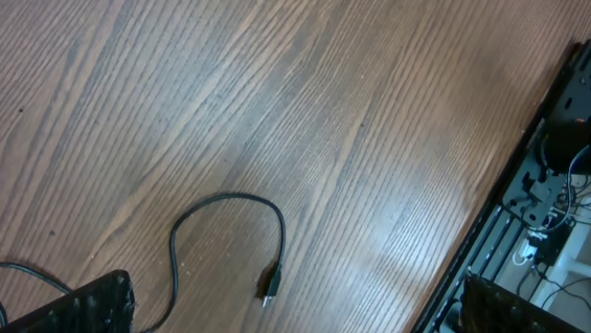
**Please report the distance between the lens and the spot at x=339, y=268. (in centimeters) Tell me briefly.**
40 cm.

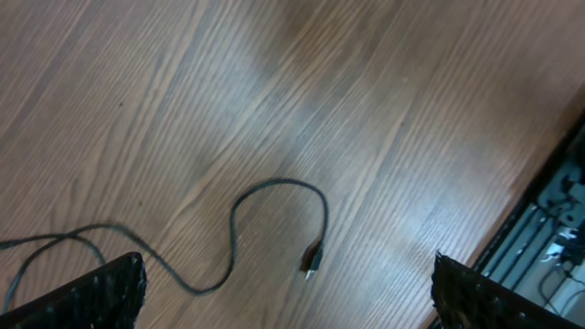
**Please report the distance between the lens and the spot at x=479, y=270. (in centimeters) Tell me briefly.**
39 cm.

